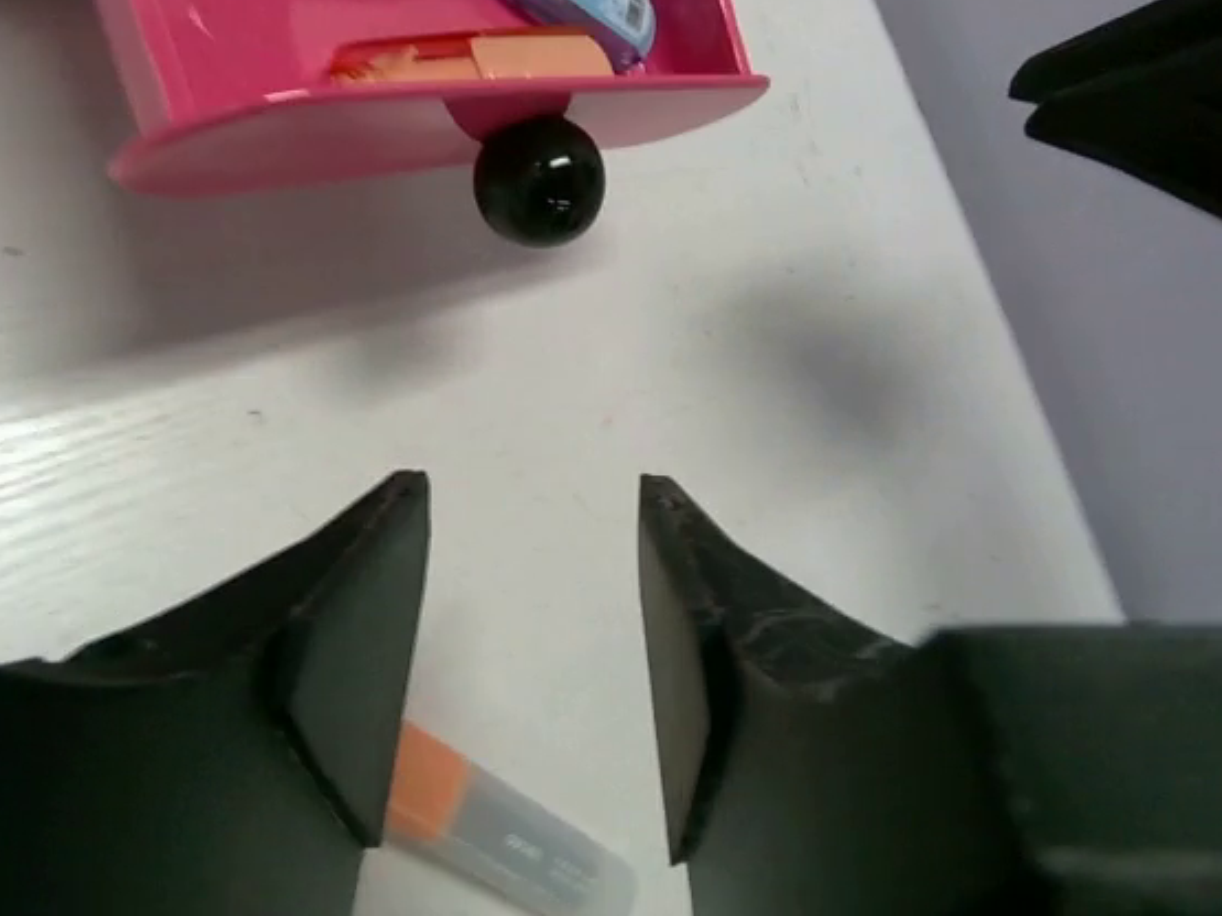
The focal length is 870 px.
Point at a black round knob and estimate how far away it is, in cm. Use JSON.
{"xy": [540, 177], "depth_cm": 18.9}
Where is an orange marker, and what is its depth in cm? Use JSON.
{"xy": [452, 811], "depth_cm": 21.9}
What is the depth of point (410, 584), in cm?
12.5
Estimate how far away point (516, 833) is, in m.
0.233
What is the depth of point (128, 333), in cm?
21.2
